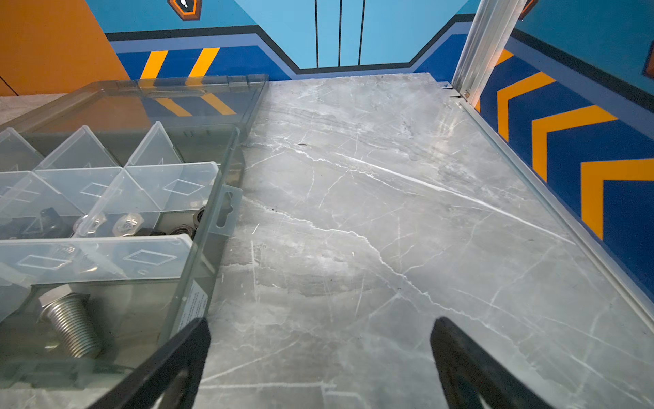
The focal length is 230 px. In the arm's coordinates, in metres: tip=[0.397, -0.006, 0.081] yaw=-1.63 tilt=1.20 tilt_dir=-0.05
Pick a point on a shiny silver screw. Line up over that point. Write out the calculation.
Shiny silver screw: pixel (62, 301)
Going straight down, the gripper lands at: (320, 361)
Offset right in the image: about -0.174 m
Offset up in the image: about 0.031 m
Image right, in the arm's axes = (cos(yaw), sin(yaw)) = (cos(-1.63), sin(-1.63)) = (-0.059, -0.998)
Image up, in the arm's axes = (-sin(yaw), cos(yaw)) = (0.998, -0.059)
Move = offset right * image right + offset up * image up = -0.174 * (-0.059, -0.998) + 0.031 * (0.998, -0.059) = (0.041, 0.172) m
Goal = tip + move = (0.397, -0.006) + (0.041, 0.172) = (0.438, 0.166) m
Length of the move = sqrt(0.041^2 + 0.172^2) = 0.177 m
Lined up before moving (within 0.02 m)? 0.177 >= 0.02, so no
